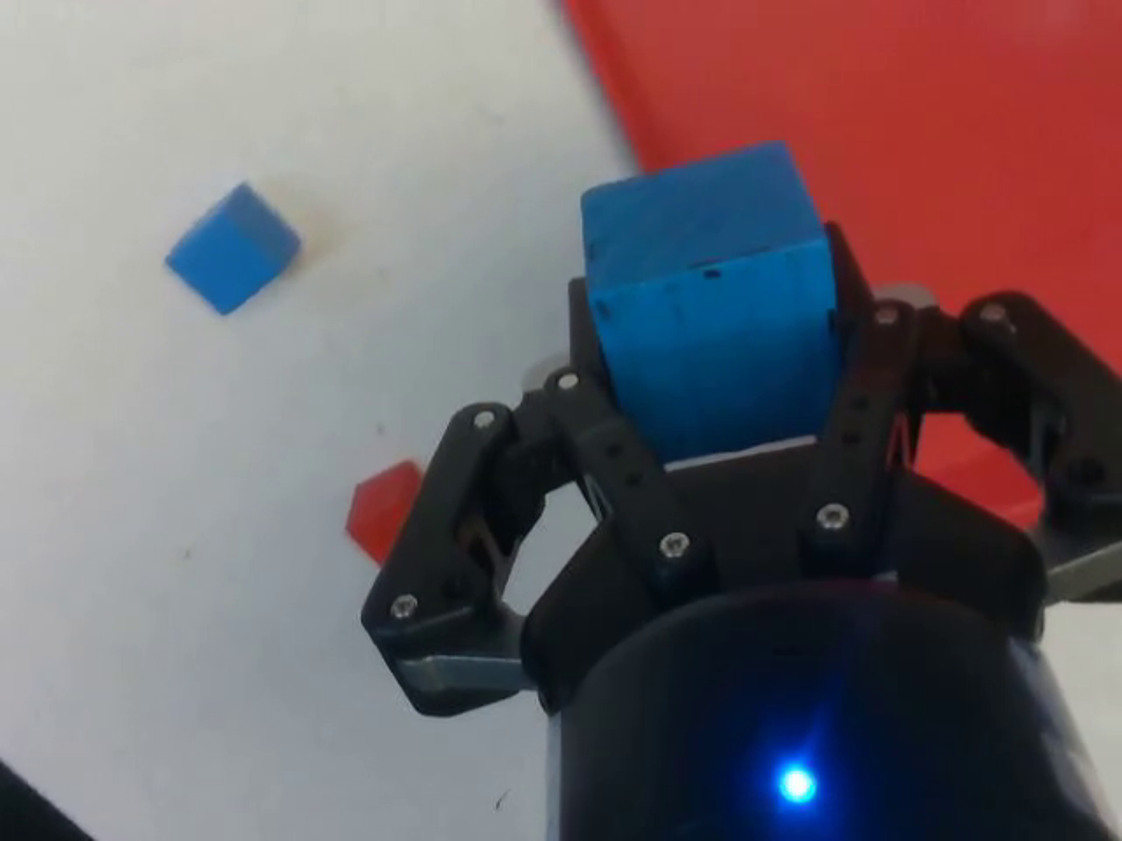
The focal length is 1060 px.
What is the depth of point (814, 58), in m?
0.353
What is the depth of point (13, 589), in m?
0.496
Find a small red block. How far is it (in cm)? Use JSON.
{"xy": [379, 507], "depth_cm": 43.2}
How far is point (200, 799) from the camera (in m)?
0.585
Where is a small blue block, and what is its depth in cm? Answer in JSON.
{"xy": [239, 246], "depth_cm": 36.5}
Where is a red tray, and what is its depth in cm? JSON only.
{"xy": [952, 127], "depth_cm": 36.5}
